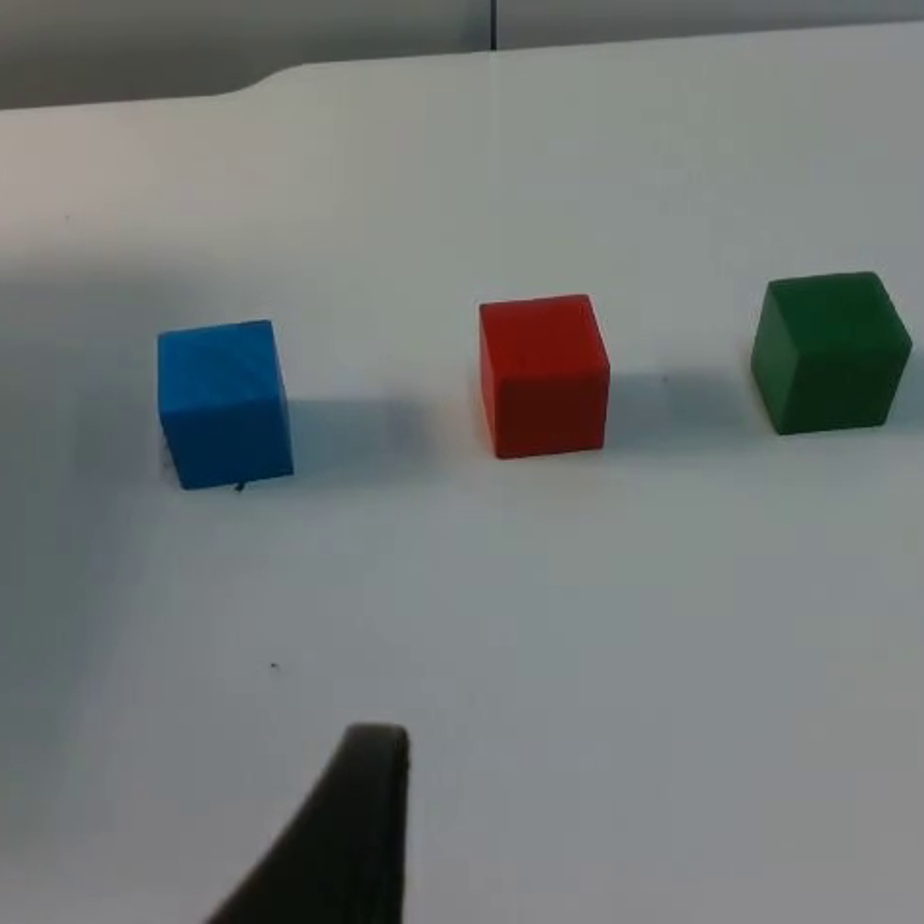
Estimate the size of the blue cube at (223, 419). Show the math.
Actual span ≈ 6.9 cm
Edge pixels: (212, 326), (232, 484)
Span in the image = √((232 - 212)² + (484 - 326)²) = 159 px
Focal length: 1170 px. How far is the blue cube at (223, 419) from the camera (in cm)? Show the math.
Depth = focal length · actual span / span in the image = 1170 · 6.9 / 159 = 50.8 cm
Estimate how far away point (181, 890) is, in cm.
39.6
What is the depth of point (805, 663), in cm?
44.4
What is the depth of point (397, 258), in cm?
61.6
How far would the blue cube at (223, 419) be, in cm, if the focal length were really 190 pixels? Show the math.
Depth = focal length · actual span / span in the image = 190 · 6.9 / 159 = 8.2 cm
